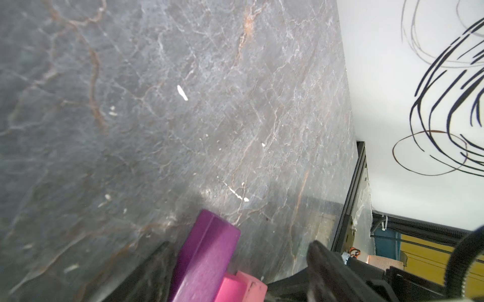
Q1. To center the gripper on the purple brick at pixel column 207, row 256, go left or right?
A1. left

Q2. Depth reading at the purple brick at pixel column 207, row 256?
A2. 9.7 centimetres

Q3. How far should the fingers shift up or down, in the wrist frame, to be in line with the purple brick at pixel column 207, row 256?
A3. down by 0.5 centimetres

